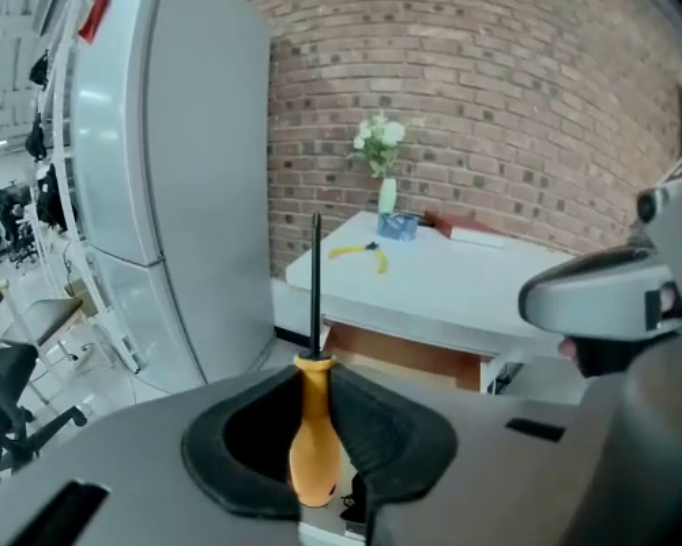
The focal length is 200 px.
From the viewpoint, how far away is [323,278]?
252mm

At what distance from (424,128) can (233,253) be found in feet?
2.595

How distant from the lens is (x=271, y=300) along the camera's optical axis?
3.275 ft

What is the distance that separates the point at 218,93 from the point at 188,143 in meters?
0.193

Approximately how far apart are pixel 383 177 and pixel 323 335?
568mm

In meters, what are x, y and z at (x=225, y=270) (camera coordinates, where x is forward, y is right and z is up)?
(0.616, -0.382, 0.009)

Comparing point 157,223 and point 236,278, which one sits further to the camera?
point 236,278

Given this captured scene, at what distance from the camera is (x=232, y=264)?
64.3 cm

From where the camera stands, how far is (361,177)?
729 millimetres

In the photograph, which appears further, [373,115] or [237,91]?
[373,115]

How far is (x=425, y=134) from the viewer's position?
616mm

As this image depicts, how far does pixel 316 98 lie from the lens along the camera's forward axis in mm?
635

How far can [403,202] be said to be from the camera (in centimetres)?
73.1

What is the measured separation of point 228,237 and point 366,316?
0.558 metres

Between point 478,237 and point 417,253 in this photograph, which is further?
point 478,237

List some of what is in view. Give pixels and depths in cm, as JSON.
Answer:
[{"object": "screwdriver", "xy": [315, 428], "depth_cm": 9.8}]

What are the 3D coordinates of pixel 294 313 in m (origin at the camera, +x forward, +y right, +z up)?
(1.047, -0.241, -0.216)

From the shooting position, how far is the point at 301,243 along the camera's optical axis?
89.7 centimetres
